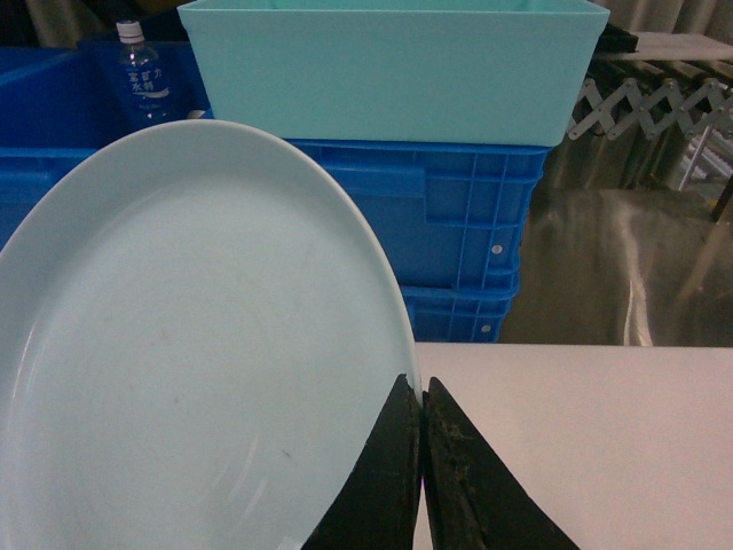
What depth would a depth sensor at the camera report for the big teal box @ <395, 63>?
a) 35.0 cm
b) 51.9 cm
=> a
Distance of the spot at pixel <332, 127> from the lens?
a) 38.6 cm
b) 58.9 cm
=> a
closest to cam between the spot at pixel <451, 77> and the spot at pixel <219, 353>?
a) the spot at pixel <219, 353>
b) the spot at pixel <451, 77>
=> a
Find the distance between the spot at pixel <432, 232> and the camera.
a) 44.5 cm
b) 77.3 cm
=> a
Tell me the distance between the camera and the spot at pixel <218, 126>.
a) 19.9 cm
b) 8.8 cm
c) 13.2 cm
=> c
From the big teal box @ <395, 63>, how far is the spot at pixel <115, 479>?
a) 32.5 cm
b) 47.6 cm
c) 69.6 cm
d) 101.7 cm
=> a
At what distance from the camera does the spot at pixel <115, 479> appear?
a) 30.5 cm
b) 14.0 cm
=> b
